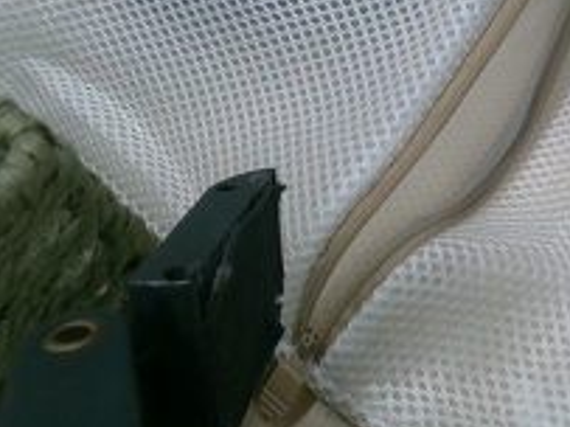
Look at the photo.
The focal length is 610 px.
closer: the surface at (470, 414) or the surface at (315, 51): the surface at (470, 414)
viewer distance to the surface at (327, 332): 18 cm
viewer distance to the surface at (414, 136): 17 cm
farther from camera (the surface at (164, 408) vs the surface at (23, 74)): the surface at (23, 74)
